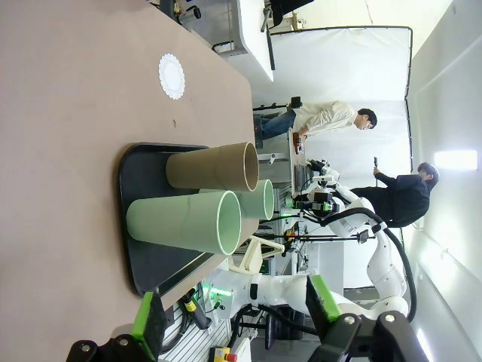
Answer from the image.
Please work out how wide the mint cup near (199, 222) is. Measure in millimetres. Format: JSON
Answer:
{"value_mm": 67}
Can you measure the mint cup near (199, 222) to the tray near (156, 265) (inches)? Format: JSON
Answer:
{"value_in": 7.8}
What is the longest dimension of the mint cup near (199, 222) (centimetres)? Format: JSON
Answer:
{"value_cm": 16.4}
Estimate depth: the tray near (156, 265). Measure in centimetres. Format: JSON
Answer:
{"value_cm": 45.7}
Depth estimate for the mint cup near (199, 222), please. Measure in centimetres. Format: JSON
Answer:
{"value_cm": 31.8}
